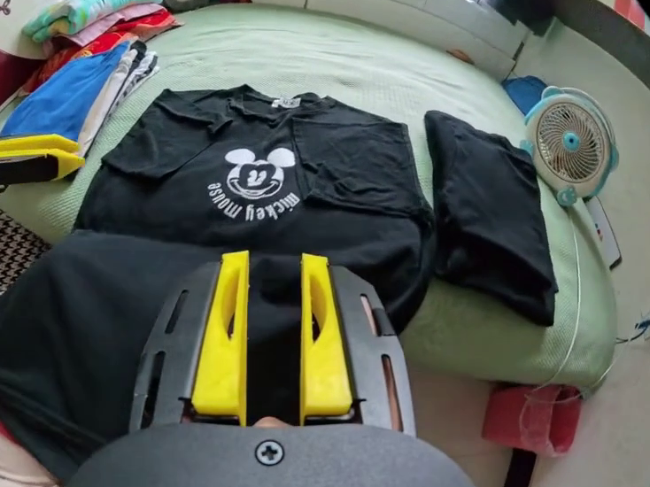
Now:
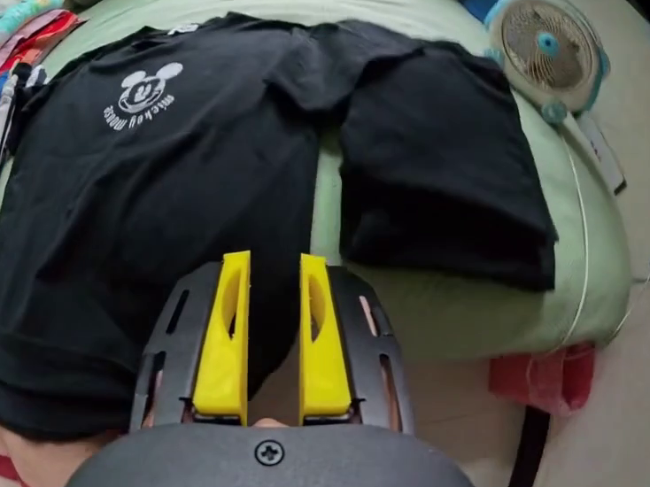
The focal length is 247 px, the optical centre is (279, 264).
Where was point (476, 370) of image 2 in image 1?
[473, 413]
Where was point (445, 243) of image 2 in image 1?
[493, 276]
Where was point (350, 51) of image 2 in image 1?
[441, 138]
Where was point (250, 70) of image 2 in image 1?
[363, 128]
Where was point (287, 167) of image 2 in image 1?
[399, 210]
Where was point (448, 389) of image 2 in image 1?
[448, 428]
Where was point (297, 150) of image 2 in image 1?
[405, 200]
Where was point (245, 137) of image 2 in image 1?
[368, 181]
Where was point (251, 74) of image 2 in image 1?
[365, 132]
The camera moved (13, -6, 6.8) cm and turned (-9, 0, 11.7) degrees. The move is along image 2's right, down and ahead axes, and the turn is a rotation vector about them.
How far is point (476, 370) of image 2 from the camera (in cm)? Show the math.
Same point in image 1: (473, 413)
Lens distortion: too large to triangulate
Depth by eye ≈ 59.5 cm
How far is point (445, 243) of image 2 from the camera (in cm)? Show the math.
Same point in image 1: (493, 276)
Lens distortion: too large to triangulate
Depth by eye ≈ 16.5 cm
